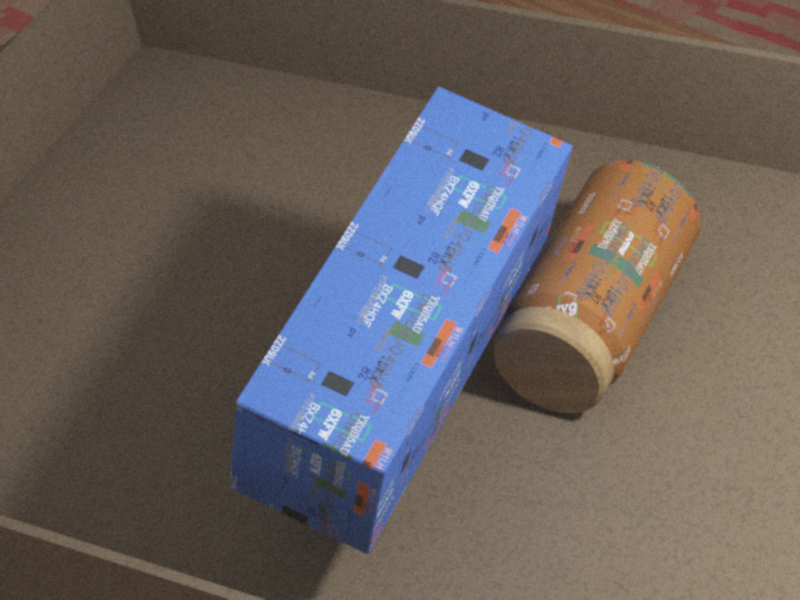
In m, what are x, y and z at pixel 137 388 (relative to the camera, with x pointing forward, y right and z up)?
(1.042, -0.130, -0.044)

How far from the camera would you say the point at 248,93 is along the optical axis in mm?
1207

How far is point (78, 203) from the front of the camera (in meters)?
1.16

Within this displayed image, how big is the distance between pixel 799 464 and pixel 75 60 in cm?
49.3

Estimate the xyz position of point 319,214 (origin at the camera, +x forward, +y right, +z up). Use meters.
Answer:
(1.120, -0.043, 0.046)

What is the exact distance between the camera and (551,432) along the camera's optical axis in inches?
38.64

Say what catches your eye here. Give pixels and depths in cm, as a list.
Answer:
- box [396,320]: 88.6 cm

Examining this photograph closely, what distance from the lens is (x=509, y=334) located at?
0.96 meters

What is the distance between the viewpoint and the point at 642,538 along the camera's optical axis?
0.93m

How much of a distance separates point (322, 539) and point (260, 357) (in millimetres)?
127

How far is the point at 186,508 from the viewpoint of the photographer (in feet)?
3.21

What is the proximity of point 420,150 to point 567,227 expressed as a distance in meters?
0.10

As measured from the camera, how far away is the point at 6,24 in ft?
8.32

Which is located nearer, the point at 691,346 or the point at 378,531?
the point at 378,531

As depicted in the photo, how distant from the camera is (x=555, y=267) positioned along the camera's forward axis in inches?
38.37

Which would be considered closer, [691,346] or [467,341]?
[467,341]

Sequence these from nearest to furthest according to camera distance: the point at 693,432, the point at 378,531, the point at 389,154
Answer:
the point at 378,531 → the point at 693,432 → the point at 389,154

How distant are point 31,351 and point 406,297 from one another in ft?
0.87
